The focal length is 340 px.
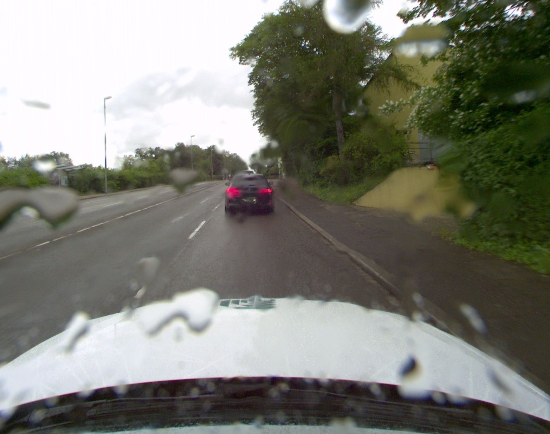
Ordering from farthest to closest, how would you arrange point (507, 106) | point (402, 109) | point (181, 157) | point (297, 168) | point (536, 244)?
1. point (181, 157)
2. point (297, 168)
3. point (402, 109)
4. point (507, 106)
5. point (536, 244)

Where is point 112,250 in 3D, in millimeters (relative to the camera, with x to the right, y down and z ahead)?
(-3317, 665, 6784)

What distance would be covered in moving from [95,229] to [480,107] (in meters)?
9.79

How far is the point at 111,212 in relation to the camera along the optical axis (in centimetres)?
1413

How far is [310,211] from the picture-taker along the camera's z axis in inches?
504

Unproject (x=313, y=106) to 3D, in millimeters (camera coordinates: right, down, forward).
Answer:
(2176, -6359, 19331)

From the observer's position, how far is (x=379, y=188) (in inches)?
583

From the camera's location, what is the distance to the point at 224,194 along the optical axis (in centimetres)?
1176

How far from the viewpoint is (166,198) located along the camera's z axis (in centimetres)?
2210

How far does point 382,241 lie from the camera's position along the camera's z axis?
7.07 m

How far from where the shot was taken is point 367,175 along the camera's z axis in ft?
55.5

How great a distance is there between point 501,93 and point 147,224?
9.43m

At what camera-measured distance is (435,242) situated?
22.4 feet

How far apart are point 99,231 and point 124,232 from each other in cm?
89

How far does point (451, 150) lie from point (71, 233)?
9.24m

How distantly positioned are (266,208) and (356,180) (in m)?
5.92

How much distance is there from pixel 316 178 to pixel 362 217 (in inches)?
400

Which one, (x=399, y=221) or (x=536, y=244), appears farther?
(x=399, y=221)

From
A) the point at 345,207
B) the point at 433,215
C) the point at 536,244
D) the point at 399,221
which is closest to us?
the point at 536,244

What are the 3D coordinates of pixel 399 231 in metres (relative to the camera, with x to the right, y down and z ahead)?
(2.72, 0.27, 8.01)

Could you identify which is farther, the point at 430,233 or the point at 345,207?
the point at 345,207

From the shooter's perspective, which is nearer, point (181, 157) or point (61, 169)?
point (61, 169)

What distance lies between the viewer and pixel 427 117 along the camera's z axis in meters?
7.33
